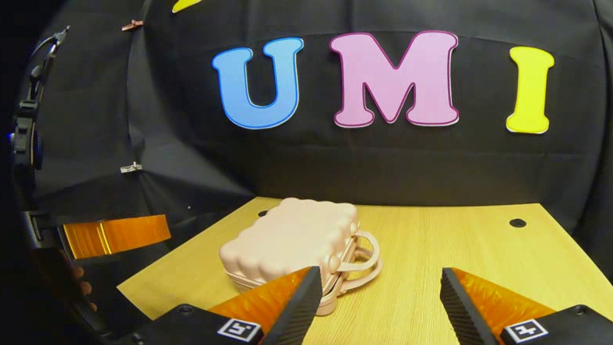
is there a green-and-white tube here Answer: no
Locate the black wall and estimate the distance from the camera (cm). Answer: [375, 171], 75.3 centimeters
Where in the image can you see the case? Answer: [290, 241]
Is pixel [434, 272] nearer the camera than the table at [422, 343], or is it the reverse? Answer: the table at [422, 343]
